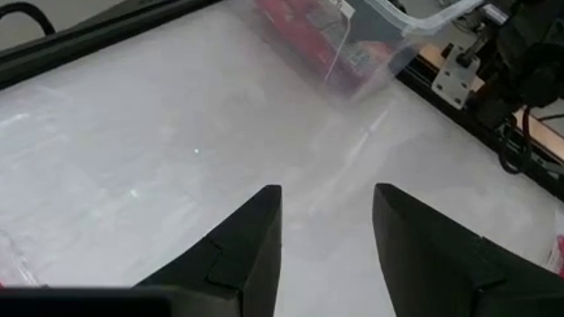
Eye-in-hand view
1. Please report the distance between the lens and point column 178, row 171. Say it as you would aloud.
thirty-four centimetres
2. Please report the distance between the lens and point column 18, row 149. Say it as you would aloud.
thirty centimetres
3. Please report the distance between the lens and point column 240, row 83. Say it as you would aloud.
forty-four centimetres
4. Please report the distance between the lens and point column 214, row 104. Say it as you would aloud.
forty centimetres
